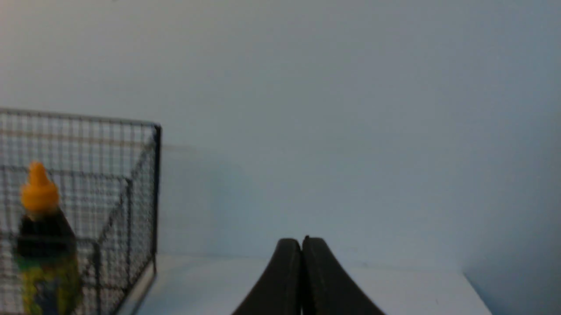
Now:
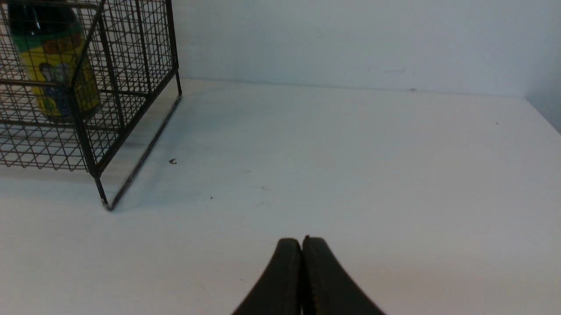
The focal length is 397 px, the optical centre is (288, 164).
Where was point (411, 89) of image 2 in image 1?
[362, 266]
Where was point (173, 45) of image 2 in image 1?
[153, 233]
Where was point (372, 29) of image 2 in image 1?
[326, 218]
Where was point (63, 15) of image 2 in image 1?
[63, 240]
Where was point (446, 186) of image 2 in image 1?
out of view
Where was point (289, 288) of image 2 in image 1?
on the gripper
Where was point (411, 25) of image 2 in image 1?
[358, 216]
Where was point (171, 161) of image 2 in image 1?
out of view
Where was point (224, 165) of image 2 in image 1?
out of view
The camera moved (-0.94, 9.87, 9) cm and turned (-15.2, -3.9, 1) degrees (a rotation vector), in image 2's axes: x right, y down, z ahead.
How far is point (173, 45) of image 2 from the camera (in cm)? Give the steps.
Match in image 1: (153, 233)
Lens distortion: small
With the camera's turn undone = (153, 233) rotated by (15.2, 3.9, -1) degrees = (184, 129)
Parallax in y = 129 - 45 = 84 px
Pixels from centre = 129 - 164 = -35 px
Depth = (focal length * move down - pixels from centre * move ahead) / parallax = (397 * 9.87 - (-35) * 9) / 84 = (3918.39 - (-315)) / 84 = 4233.39 / 84 = 50.4 cm
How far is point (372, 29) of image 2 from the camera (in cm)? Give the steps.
Match in image 1: (326, 218)
Lens distortion: small
With the camera's turn undone = (326, 218) rotated by (15.2, 3.9, -1) degrees = (354, 111)
Parallax in y = 111 - 29 = 82 px
Pixels from centre = 111 - 164 = -53 px
Depth = (focal length * move down - pixels from centre * move ahead) / parallax = (397 * 9.87 - (-53) * 9) / 82 = (3918.39 - (-477)) / 82 = 4395.39 / 82 = 53.6 cm
